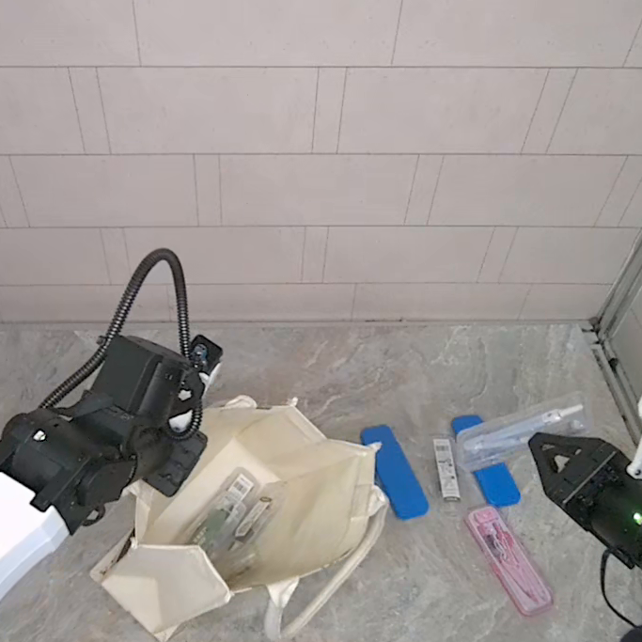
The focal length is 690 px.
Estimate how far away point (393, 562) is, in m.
0.931
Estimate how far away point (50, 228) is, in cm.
110.2
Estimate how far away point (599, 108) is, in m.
0.955
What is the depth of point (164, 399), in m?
0.553
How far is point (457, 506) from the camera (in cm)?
97.1
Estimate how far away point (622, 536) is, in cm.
53.3
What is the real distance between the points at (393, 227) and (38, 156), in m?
0.550
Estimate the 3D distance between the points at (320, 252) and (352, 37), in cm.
34.6
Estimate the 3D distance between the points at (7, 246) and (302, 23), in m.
0.567
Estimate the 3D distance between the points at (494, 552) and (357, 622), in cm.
21.1
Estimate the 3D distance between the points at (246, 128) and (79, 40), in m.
0.244
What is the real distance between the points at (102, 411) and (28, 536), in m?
0.117
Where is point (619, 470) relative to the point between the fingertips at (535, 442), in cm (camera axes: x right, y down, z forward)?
2.1, 1.2, -10.6
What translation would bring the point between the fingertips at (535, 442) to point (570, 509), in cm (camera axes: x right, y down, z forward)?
-1.6, 4.3, -10.3
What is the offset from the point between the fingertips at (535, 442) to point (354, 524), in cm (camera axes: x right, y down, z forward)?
-14.8, 10.4, 13.0
